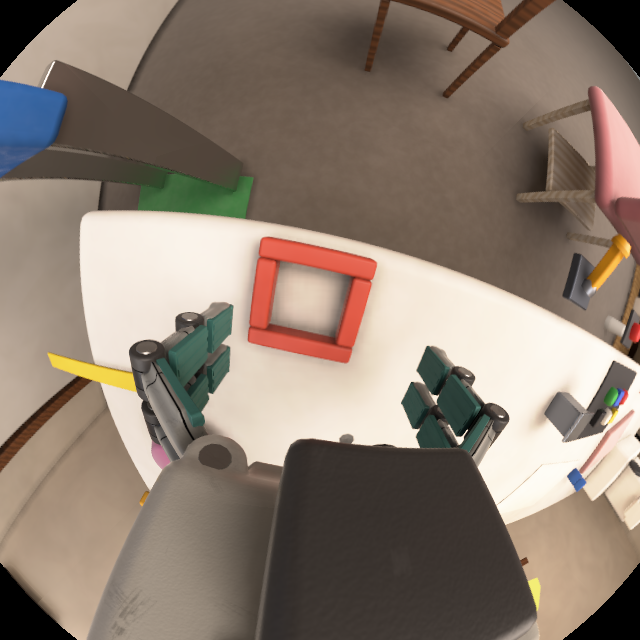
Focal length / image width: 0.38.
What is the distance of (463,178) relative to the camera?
30.87 inches

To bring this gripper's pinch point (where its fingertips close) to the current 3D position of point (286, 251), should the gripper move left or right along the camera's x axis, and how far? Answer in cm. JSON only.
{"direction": "left", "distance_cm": 2.7}

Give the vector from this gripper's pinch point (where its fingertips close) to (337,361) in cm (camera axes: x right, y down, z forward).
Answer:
(1.1, 0.9, 4.5)

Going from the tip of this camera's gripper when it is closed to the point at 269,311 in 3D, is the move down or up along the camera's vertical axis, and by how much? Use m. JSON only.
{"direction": "up", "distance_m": 0.031}

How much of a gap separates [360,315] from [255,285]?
80mm

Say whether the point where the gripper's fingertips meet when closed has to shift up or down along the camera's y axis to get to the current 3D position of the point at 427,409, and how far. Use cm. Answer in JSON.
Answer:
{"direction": "down", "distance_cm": 2.8}

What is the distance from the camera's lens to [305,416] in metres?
0.238

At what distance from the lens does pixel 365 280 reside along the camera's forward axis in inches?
6.65

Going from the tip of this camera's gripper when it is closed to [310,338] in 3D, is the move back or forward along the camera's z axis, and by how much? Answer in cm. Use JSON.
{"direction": "forward", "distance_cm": 4.1}

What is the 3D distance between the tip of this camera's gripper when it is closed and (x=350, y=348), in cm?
4.6

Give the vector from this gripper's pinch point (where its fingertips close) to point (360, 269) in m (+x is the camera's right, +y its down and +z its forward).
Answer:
(0.025, -0.060, 0.017)

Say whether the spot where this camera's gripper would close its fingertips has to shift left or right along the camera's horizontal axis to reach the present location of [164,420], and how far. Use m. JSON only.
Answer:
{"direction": "left", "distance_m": 0.048}

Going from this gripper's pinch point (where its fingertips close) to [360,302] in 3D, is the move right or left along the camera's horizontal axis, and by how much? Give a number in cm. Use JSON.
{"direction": "right", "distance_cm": 2.6}

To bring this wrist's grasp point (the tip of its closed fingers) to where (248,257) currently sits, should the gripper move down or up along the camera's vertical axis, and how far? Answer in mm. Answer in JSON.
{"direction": "up", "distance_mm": 74}

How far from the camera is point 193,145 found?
17.99 inches

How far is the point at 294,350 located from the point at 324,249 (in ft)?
0.266

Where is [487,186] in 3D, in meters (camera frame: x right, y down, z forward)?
(0.748, -0.596, 0.782)

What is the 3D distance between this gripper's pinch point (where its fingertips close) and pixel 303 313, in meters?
0.060

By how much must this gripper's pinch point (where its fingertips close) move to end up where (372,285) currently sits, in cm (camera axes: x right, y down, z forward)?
(3.8, -5.2, 3.9)
